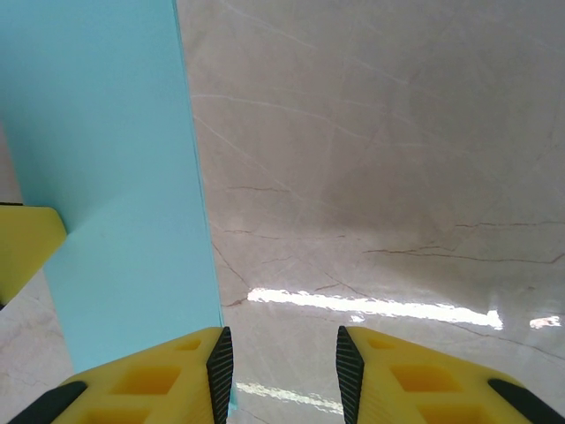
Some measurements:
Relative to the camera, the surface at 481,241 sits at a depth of 0.096m.
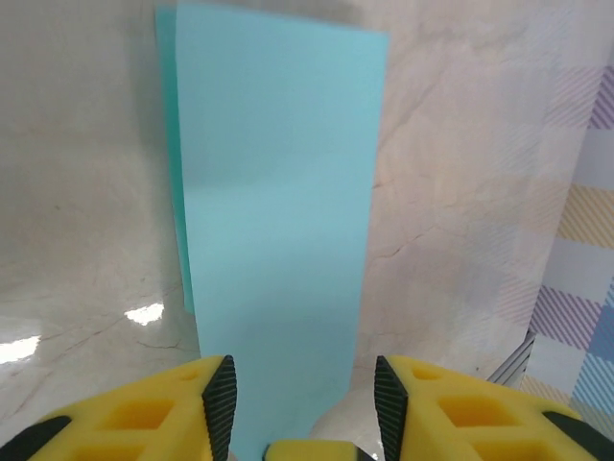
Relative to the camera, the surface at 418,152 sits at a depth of 0.227m.
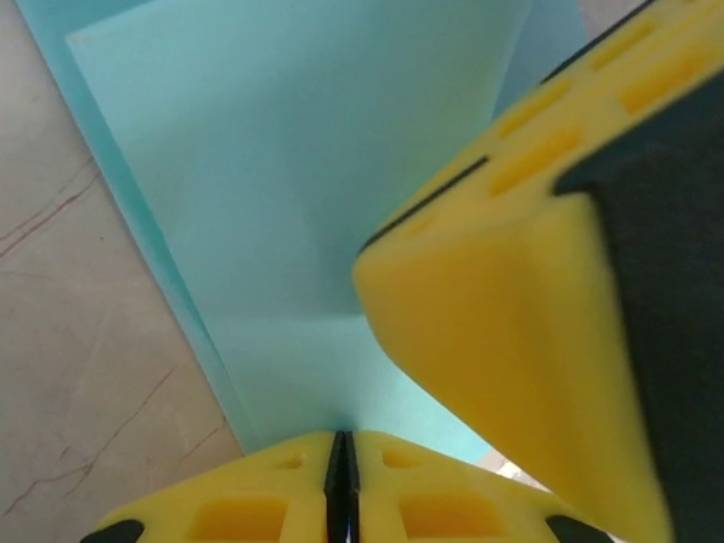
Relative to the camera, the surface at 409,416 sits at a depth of 0.102m.
